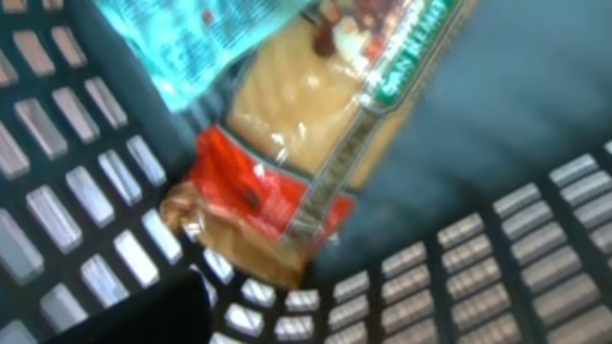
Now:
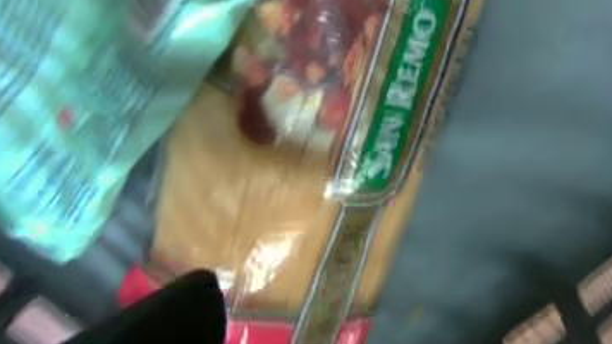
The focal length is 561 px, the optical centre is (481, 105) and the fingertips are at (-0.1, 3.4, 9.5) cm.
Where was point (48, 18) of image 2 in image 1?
out of view
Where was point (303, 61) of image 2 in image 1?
[363, 12]
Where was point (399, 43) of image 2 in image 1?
[420, 16]
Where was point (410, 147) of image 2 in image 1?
[410, 81]
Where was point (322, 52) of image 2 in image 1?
[375, 9]
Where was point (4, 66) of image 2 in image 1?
out of view
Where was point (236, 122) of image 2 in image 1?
[311, 42]
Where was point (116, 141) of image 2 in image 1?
[236, 36]
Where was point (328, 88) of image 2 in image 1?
[373, 32]
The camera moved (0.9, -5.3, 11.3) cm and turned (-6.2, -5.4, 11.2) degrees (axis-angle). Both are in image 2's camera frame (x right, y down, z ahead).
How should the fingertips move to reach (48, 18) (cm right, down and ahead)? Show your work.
Same point in image 1: out of view, so can't triangulate
Depth ≈ 16.0 cm
Right of the camera ≈ -12.5 cm
Down from the camera ≈ -2.5 cm
Offset = (right, down, depth) - fingertips = (-12.5, -2.5, 16.0) - (-0.1, 3.4, 9.5) = (-12.4, -5.9, 6.5) cm
If I closed now, would that point be between the fingertips? no
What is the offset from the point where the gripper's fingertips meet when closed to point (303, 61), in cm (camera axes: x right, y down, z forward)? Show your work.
Same point in image 1: (363, 12)
Lens distortion: small
Corrected for the turn = (363, 12) rotated by (6.2, 5.4, -11.2) degrees = (393, -29)
Shift in x = 393 - 303 = 90 px
Pixels from centre = 393 - 481 = -88 px
Depth = (focal length * move right - pixels from centre * move ahead) / shift = (561 * 0.9 - (-88) * 11.3) / 90 = (504.9 - (-994.4)) / 90 = 1499.3 / 90 = 16.7 cm
Right of the camera = (x - centre x) * depth / focal length = (303 - 481) * 16.7 / 561 = -5.3 cm
Down from the camera = (y - centre y) * depth / focal length = (61 - 105) * 16.7 / 561 = -1.3 cm
Offset = (right, down, depth) - fingertips = (-5.3, -1.3, 16.7) - (-0.1, 3.4, 9.5) = (-5.2, -4.7, 7.2) cm
If I closed now, would that point be between the fingertips? no
